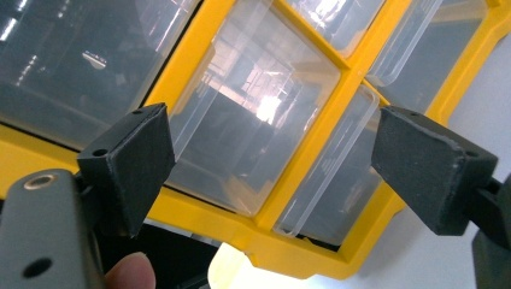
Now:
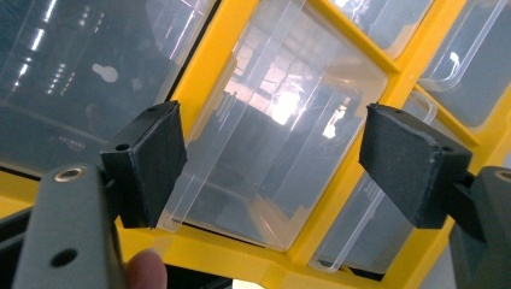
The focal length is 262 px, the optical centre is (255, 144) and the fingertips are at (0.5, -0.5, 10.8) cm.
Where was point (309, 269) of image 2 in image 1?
[272, 233]
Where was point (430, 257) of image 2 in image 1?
[377, 228]
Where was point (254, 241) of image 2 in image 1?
[226, 206]
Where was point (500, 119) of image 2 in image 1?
[434, 113]
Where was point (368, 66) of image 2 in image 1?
[325, 64]
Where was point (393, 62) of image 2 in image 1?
[345, 60]
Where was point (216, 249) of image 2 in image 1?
[192, 209]
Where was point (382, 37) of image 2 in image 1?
[337, 41]
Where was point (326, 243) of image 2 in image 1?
[287, 213]
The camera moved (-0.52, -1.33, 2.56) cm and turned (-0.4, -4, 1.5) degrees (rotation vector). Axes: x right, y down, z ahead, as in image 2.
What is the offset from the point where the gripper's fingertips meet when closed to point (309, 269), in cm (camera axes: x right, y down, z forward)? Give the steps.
Match in image 1: (272, 233)
Lens distortion: small
Without the rotation = (272, 233) rotated by (0.4, 4, -1.5) degrees = (293, 231)
Disparity in y = 231 - 269 = -38 px
Pixels from centre = 231 - 144 = 87 px
Depth = (focal length · move down - pixels from centre · move ahead) / disparity = (262 · (-1.33) - 87 · 2.56) / (-38) = (-348.46 - 222.72) / (-38) = -571.18 / (-38) = 15.0 cm
Right of the camera = (x - centre x) · depth / focal length = (309 - 255) · 15.0 / 262 = 3.1 cm
Down from the camera = (y - centre y) · depth / focal length = (269 - 144) · 15.0 / 262 = 7.2 cm
From the fingertips = (right, down, depth) - fingertips = (3.1, 7.2, 15.0) - (0.5, -0.5, 10.8) = (2.6, 7.7, 4.2) cm
Between the fingers? no
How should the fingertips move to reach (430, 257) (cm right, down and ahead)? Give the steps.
Match in image 1: (377, 228)
Lens distortion: small
Without the rotation = (377, 228) rotated by (0.4, 4, -1.5) degrees = (402, 225)
Disparity in y = 225 - 257 = -32 px
Pixels from centre = 225 - 144 = 81 px
Depth = (focal length · move down - pixels from centre · move ahead) / disparity = (262 · (-1.33) - 81 · 2.56) / (-32) = (-348.46 - 207.36) / (-32) = -555.82 / (-32) = 17.4 cm
Right of the camera ≈ 11.8 cm
Down from the camera ≈ 7.5 cm
From the fingertips = (right, down, depth) - fingertips = (11.8, 7.5, 17.4) - (0.5, -0.5, 10.8) = (11.3, 8.0, 6.6) cm
Between the fingers? no
